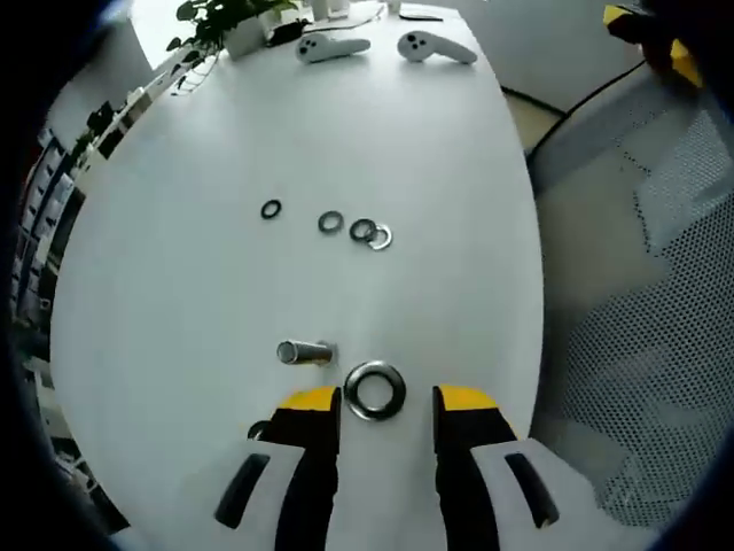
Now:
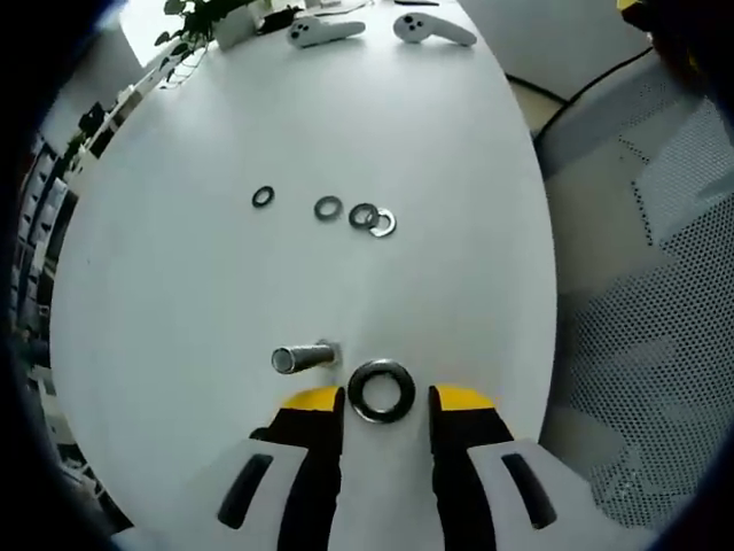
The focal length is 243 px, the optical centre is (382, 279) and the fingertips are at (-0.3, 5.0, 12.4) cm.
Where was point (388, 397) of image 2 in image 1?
[381, 397]
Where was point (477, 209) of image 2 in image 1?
[470, 225]
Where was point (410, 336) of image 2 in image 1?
[403, 342]
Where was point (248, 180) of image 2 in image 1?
[256, 192]
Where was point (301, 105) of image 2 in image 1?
[307, 119]
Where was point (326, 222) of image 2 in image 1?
[328, 235]
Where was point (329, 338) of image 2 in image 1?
[328, 339]
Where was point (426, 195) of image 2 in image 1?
[422, 211]
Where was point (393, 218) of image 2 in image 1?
[390, 233]
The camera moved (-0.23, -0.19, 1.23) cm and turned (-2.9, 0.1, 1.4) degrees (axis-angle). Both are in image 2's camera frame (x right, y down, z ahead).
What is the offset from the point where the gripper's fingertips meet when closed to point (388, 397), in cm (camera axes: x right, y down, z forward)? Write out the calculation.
In image 1: (381, 397)
Lens distortion: small
Without the rotation = (381, 397) rotated by (2.9, -0.1, -1.4) degrees = (383, 382)
Shift in y = 382 - 397 = -15 px
Pixels from centre = 382 - 279 = 103 px
Depth = (focal length * move down - pixels from centre * move ahead) / shift = (243 * (-0.19) - 103 * 1.23) / (-15) = (-46.17 - 126.69) / (-15) = -172.86 / (-15) = 11.5 cm
Right of the camera ~ 0.3 cm
Down from the camera ~ 6.1 cm
Offset = (right, down, depth) - fingertips = (0.3, 6.1, 11.5) - (-0.3, 5.0, 12.4) = (0.6, 1.1, -0.9) cm
Would closing now pinch that exact spot? maybe
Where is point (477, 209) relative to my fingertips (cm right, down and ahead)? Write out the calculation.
In image 1: (470, 225)
Lens distortion: small
Without the rotation = (470, 225) rotated by (2.9, -0.1, -1.4) degrees = (469, 210)
Shift in x = 469 - 477 = -8 px, too small to triangulate
Estimated depth ~ 15.3 cm
Right of the camera ~ 6.5 cm
Down from the camera ~ -4.8 cm
Offset = (right, down, depth) - fingertips = (6.5, -4.8, 15.3) - (-0.3, 5.0, 12.4) = (6.8, -9.8, 2.9) cm
Would closing now pinch that exact spot? no
